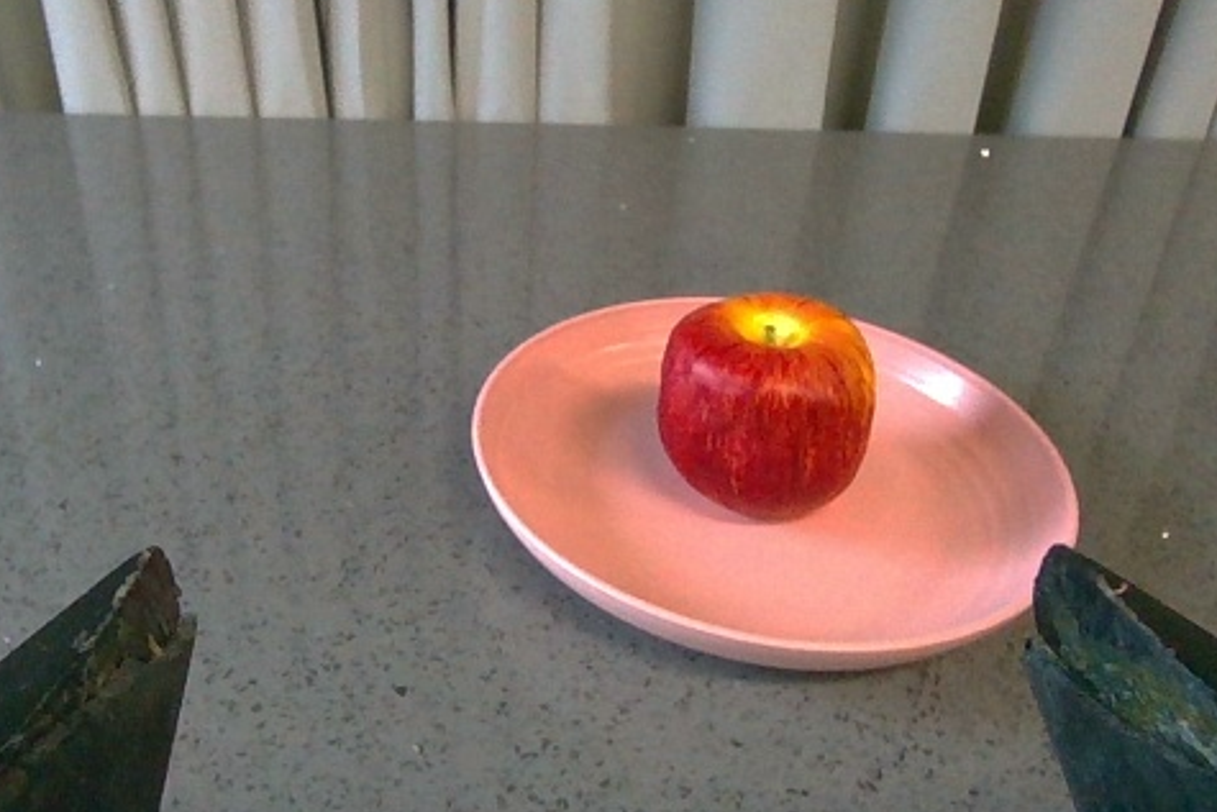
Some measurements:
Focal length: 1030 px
Which has the larger distance to the camera, the apple at x=767, y=403 or the plate at x=575, y=487?

The plate

The apple at x=767, y=403: how wide?

About 0.066 m

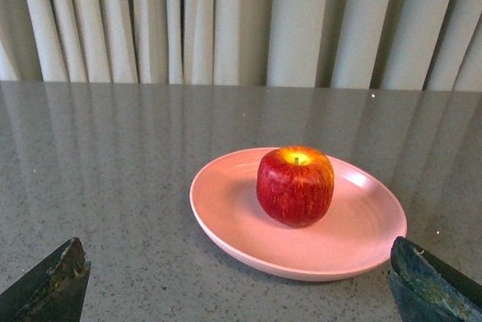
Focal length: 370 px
Which has the larger distance to the camera, the plate at x=226, y=208 or the apple at x=295, y=186?

The plate

